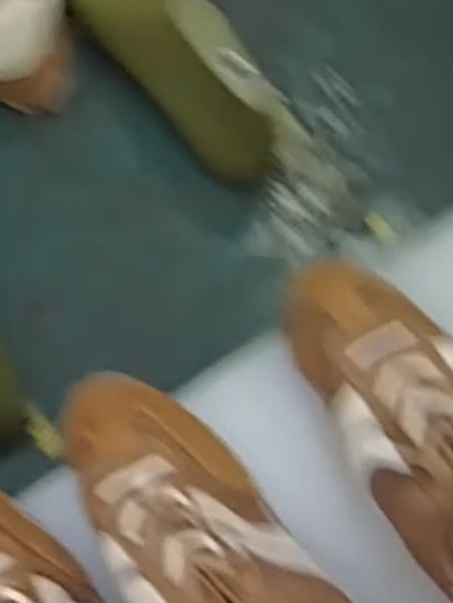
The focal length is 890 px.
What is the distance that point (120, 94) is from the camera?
0.662 metres

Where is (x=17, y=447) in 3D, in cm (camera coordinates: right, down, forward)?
(-13.9, 9.7, 57.9)

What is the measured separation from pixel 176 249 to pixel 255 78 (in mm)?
124

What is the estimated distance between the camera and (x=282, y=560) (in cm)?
47.1

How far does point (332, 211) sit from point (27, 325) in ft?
0.760

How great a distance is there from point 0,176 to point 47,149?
4.0 cm

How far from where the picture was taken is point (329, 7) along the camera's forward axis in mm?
749

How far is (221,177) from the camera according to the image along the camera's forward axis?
628 millimetres

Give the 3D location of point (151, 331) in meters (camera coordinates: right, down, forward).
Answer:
(-0.052, 0.021, 0.608)

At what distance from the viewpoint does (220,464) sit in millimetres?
500

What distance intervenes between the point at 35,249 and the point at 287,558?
298 millimetres

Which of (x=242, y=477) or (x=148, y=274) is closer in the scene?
(x=242, y=477)

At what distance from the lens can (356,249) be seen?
2.072 ft

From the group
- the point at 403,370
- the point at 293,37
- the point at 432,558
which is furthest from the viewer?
the point at 293,37

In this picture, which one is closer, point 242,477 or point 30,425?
point 242,477

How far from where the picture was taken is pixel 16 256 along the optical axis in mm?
644

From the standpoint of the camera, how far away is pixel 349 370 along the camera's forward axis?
19.58 inches

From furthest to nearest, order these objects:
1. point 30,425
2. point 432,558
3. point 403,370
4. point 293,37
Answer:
point 293,37
point 30,425
point 403,370
point 432,558

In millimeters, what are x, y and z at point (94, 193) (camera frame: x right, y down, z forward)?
(-95, -77, 646)

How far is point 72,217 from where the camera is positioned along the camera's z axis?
643mm

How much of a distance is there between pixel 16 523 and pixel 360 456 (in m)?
0.193

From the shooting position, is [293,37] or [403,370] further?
[293,37]

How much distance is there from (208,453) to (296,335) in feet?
0.289
